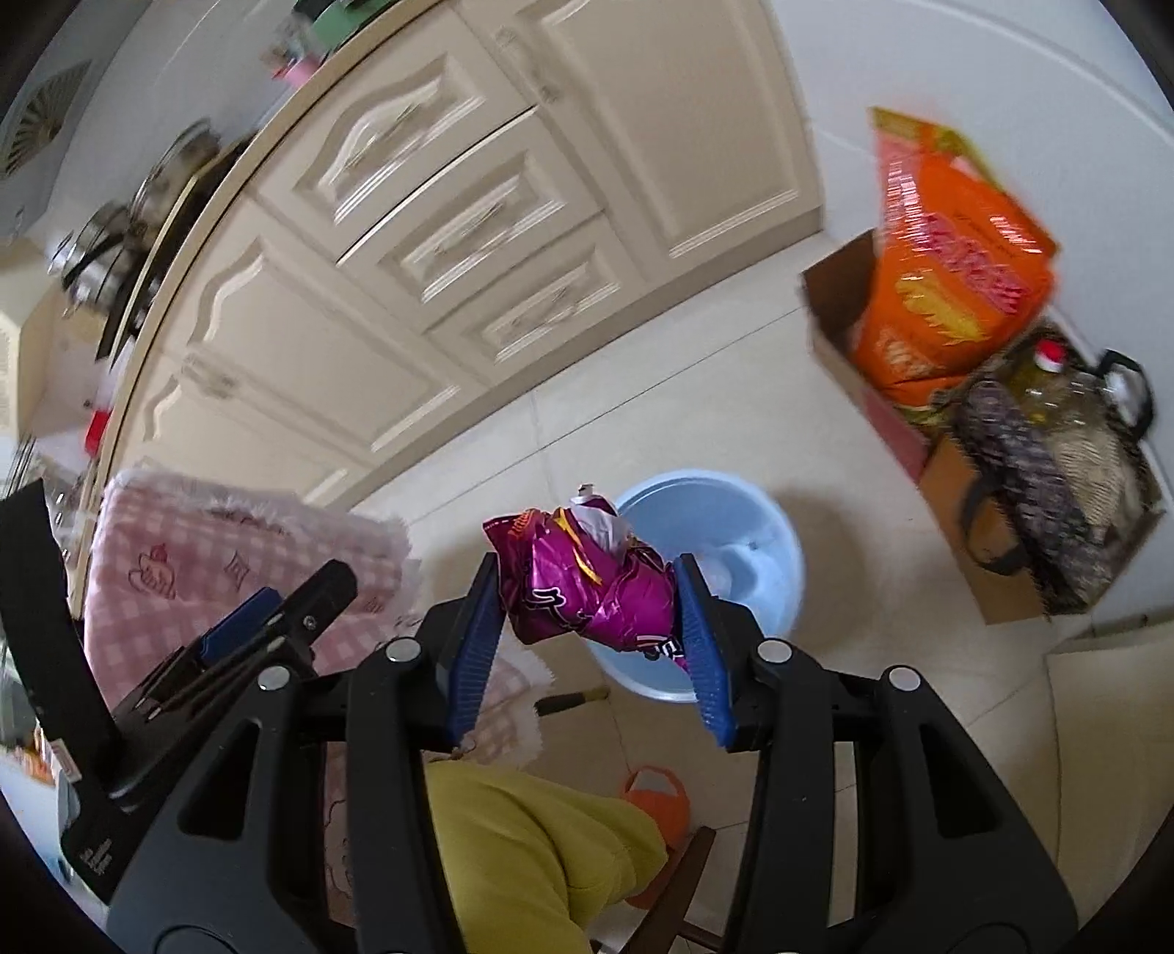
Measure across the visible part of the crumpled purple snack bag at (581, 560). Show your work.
Actual span: about 3.9 cm
Edges: (566, 504), (605, 646)
Apparent span = sqrt((605 - 566)^2 + (646 - 504)^2) = 147 px
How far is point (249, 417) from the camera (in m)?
0.81
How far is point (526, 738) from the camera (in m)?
0.44
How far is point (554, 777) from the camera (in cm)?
63.9
